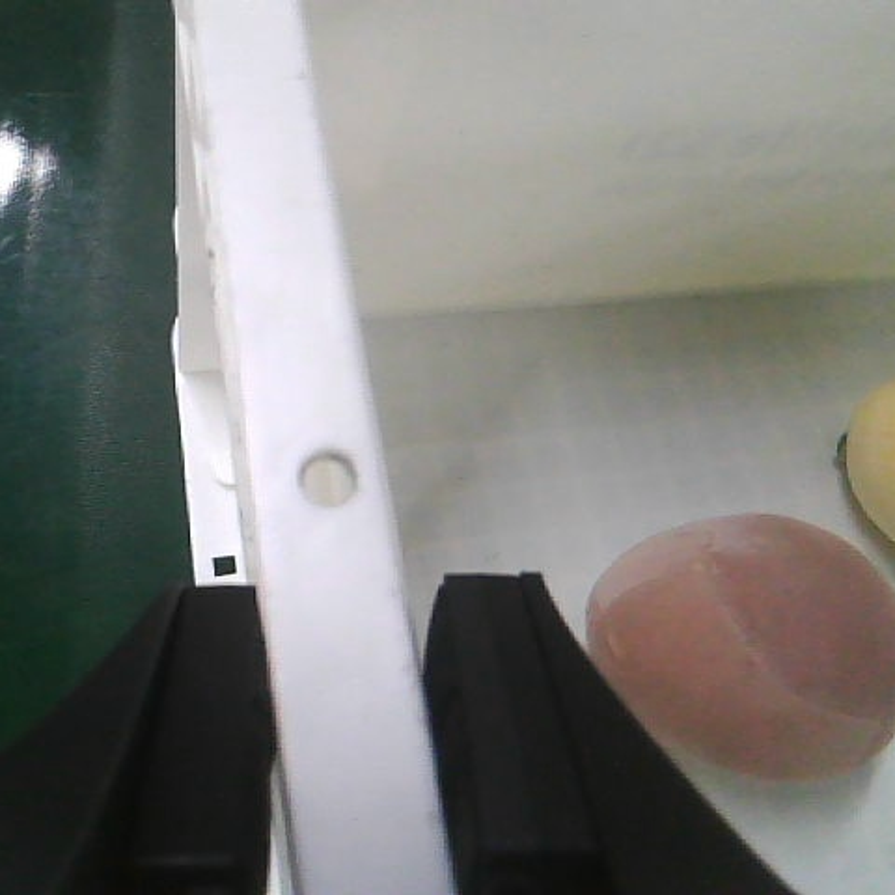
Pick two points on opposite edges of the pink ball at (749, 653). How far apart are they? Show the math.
True span ≈ 7.4 cm
Endpoints: (714, 762), (794, 520)
Span in the image = √((794 - 714)² + (762 - 520)²) = 255 px
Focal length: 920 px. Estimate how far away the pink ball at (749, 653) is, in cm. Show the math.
Depth = focal length × true span / span in the image = 920 × 7.4 / 255 = 26.7 cm
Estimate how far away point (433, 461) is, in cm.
33.3
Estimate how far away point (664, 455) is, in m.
0.347
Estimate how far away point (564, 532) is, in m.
0.326
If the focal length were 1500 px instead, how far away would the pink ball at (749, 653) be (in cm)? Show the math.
Depth = focal length × true span / span in the image = 1500 × 7.4 / 255 = 43.5 cm
